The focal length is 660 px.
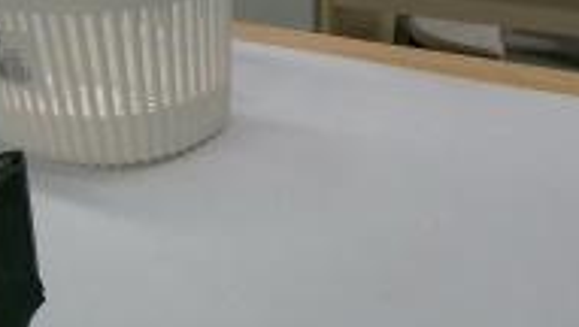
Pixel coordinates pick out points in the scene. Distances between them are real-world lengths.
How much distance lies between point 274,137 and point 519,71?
0.759ft

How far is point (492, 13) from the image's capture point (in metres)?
1.441

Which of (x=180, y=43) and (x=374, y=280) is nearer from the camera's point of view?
(x=374, y=280)

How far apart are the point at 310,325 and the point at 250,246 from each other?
5.2 centimetres

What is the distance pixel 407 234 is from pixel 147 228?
0.365ft

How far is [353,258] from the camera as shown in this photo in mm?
266

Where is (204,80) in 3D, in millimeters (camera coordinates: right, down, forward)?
(-43, -42, 330)

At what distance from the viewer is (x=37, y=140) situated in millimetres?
323

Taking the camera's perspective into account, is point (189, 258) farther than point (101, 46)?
No

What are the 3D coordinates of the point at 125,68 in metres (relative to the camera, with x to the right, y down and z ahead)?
(-0.076, -0.044, 0.301)

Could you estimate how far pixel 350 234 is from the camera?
0.281 meters

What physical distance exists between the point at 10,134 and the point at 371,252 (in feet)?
0.636

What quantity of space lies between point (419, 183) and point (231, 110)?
0.127 m

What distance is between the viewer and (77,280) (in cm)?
25.3

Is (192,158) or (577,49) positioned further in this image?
(577,49)

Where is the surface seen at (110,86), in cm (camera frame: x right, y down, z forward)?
(-8.4, -3.6, 30.3)

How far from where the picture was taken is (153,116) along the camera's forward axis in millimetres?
319

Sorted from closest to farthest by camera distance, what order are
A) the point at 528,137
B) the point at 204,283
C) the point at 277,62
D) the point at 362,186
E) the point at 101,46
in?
the point at 204,283, the point at 101,46, the point at 362,186, the point at 528,137, the point at 277,62

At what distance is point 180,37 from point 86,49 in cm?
4.4

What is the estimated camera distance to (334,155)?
0.340 m

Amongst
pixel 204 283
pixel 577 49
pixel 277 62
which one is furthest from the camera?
pixel 577 49

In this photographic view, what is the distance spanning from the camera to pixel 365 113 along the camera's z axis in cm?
38.6

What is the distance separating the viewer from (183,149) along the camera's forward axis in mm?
339
